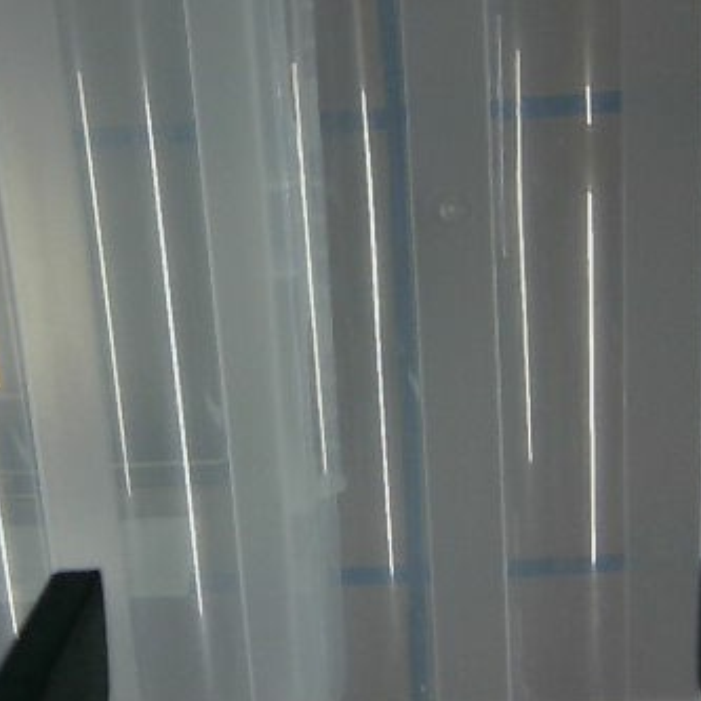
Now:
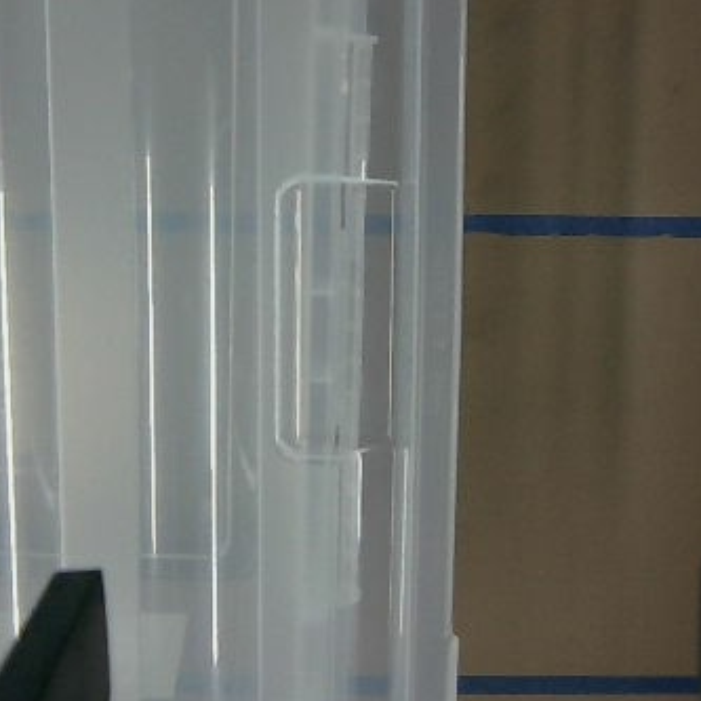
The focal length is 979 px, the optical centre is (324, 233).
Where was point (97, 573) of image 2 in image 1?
on the gripper
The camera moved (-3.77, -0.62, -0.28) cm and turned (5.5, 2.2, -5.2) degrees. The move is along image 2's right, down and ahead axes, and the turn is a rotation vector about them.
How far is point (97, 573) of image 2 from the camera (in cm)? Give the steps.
Same point in image 1: it moves with the camera, so can't triangulate
Estimated depth ≈ 15.0 cm
